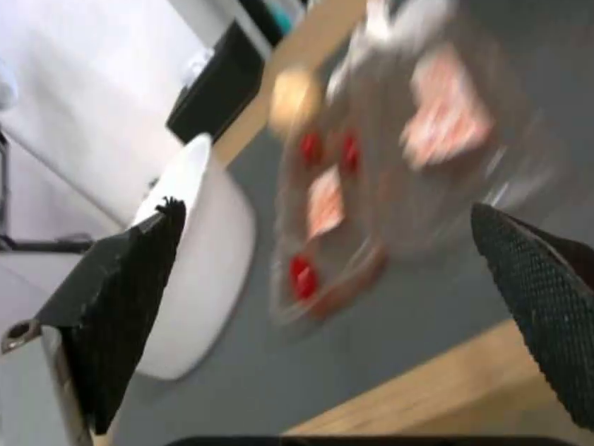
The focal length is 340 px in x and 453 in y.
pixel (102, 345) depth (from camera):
0.078 meters
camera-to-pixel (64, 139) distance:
0.906 meters
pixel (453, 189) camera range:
0.248 meters
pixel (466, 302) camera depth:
0.204 meters
